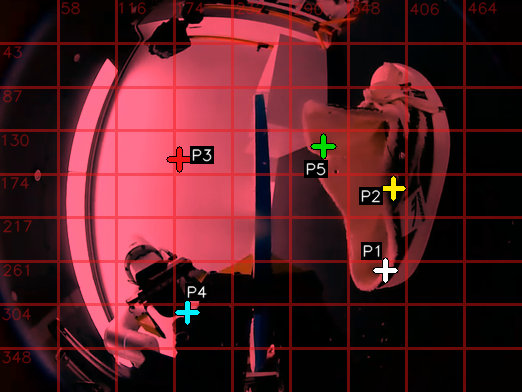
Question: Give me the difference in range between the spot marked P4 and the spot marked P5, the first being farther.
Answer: 1.27 m.

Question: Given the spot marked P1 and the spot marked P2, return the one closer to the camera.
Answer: The spot marked P2.

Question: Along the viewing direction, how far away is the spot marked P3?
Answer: 1.40 m.

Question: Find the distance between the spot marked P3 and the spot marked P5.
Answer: 1.50 m.

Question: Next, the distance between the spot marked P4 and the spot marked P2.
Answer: 2.02 m.

